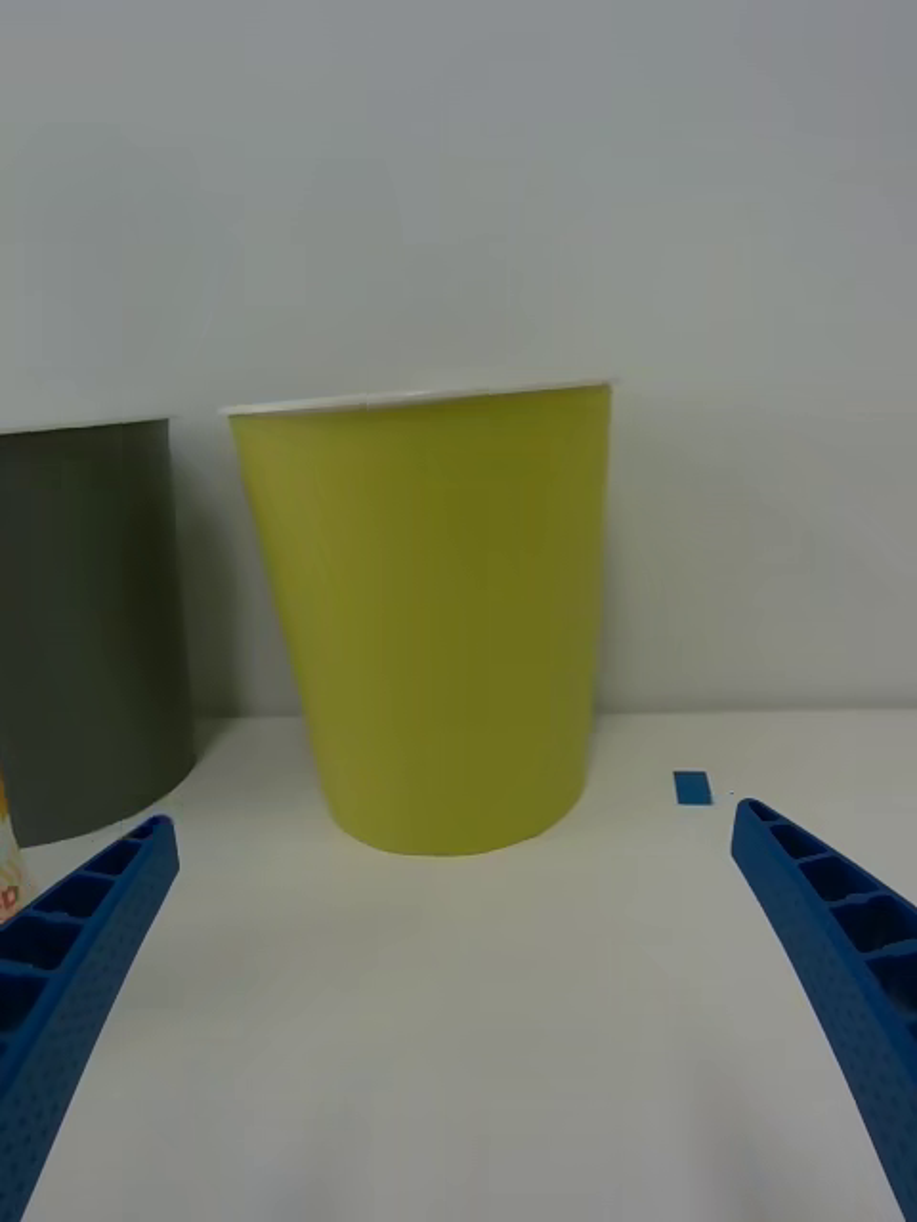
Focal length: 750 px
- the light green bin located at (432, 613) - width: 16.8cm
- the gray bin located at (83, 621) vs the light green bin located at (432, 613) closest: the light green bin
